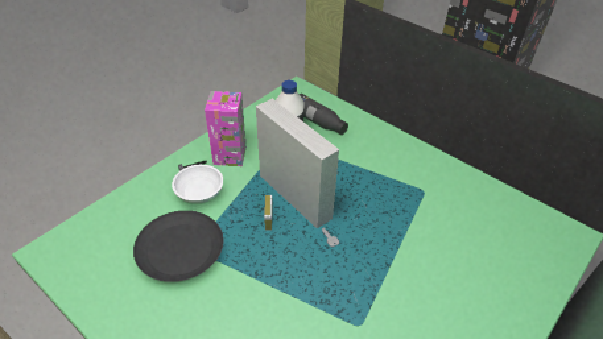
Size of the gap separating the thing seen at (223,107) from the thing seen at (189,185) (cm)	3
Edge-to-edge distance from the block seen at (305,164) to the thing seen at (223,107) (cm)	5
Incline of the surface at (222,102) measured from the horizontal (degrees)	0
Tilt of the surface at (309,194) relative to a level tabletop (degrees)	90
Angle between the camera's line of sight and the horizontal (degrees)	44
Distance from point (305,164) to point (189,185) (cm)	27
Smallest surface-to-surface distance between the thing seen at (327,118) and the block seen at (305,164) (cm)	15
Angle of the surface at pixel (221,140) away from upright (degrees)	0
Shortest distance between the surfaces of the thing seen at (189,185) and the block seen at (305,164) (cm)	8
